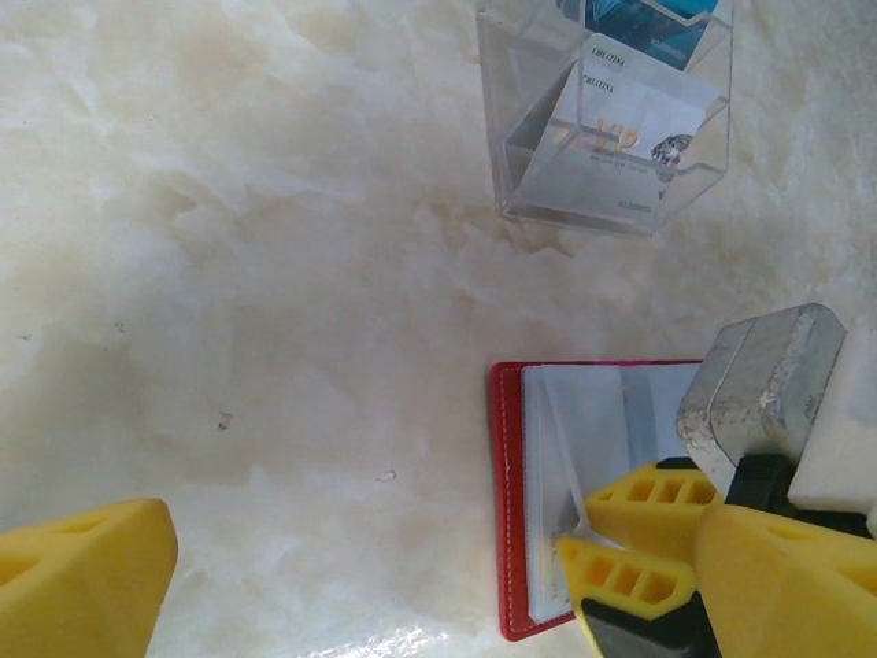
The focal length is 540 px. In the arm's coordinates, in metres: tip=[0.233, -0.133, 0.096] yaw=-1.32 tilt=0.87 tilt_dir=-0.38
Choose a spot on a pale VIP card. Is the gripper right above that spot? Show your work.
Pale VIP card: pixel (637, 99)
Spot straight below the gripper: (273, 494)
Offset right in the picture ≈ 0.126 m
Offset up in the picture ≈ 0.158 m
Picture right, in the arm's axes = (cos(yaw), sin(yaw)) = (cos(-1.32), sin(-1.32)) = (0.248, -0.969)
Picture up, in the arm's axes = (-sin(yaw), cos(yaw)) = (0.969, 0.248)
Move = offset right × picture right + offset up × picture up = 0.126 × (0.248, -0.969) + 0.158 × (0.969, 0.248) = (0.184, -0.083) m
Target = tip + move = (0.233, -0.133) + (0.184, -0.083) = (0.417, -0.216) m
Distance to move = √(0.184² + (-0.083)²) = 0.202 m
Lined up (within 0.02 m)? 0.202 ≥ 0.02, so no
